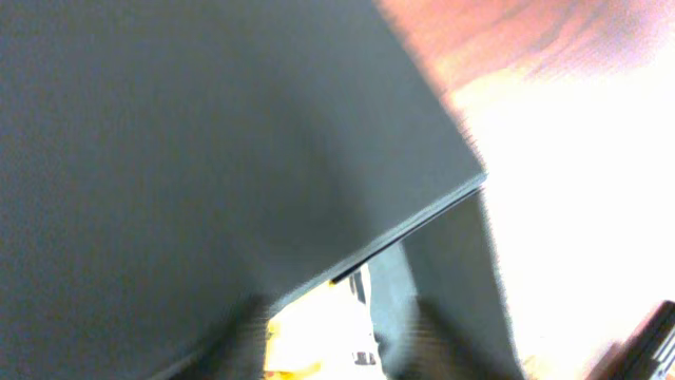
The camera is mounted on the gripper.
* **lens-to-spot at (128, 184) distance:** 0.10 metres
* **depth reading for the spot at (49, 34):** 0.11 metres
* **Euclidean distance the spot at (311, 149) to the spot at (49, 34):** 0.09 metres
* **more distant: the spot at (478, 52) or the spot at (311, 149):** the spot at (478, 52)
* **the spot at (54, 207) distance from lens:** 0.09 metres
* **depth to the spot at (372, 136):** 0.13 metres
